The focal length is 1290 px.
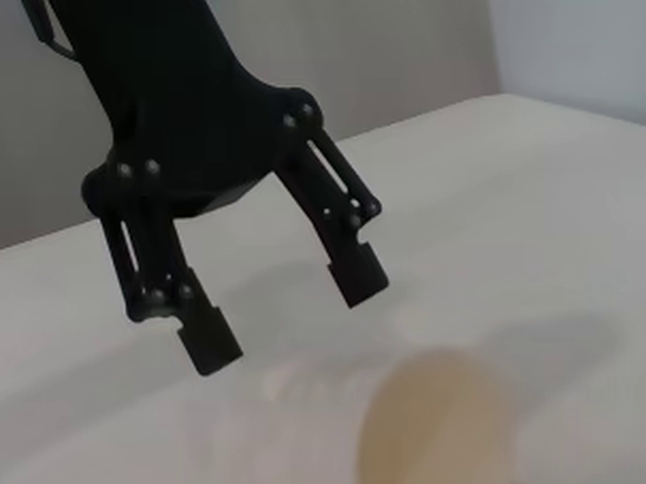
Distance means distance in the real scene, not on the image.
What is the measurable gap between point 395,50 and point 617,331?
0.790m

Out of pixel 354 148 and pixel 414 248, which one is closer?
pixel 414 248

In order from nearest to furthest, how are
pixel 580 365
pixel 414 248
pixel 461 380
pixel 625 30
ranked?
pixel 461 380 < pixel 580 365 < pixel 414 248 < pixel 625 30

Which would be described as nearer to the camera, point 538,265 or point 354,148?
point 538,265

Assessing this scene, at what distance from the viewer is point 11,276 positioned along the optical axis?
740mm

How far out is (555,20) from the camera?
0.834 metres

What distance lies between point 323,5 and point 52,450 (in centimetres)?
90.6

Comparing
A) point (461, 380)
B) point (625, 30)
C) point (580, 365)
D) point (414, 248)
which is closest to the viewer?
point (461, 380)

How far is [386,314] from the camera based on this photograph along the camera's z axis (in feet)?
1.964

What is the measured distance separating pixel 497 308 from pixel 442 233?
108mm

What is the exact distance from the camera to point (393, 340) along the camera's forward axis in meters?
0.571

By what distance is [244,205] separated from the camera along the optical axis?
78.8 centimetres

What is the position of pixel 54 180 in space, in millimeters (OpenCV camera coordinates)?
(-376, -87, 1795)

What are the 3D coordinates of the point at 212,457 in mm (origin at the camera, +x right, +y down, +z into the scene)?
(-43, 84, 500)

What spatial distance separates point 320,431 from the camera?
0.450 m

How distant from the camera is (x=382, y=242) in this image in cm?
68.5

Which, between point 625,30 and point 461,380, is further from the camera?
point 625,30

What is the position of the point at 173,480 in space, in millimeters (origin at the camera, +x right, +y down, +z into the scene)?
(-57, 91, 490)

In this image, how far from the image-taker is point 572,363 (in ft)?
1.707

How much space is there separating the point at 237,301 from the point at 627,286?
0.190m

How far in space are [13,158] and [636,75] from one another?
1.159 m

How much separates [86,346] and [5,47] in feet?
3.787

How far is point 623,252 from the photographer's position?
614 millimetres
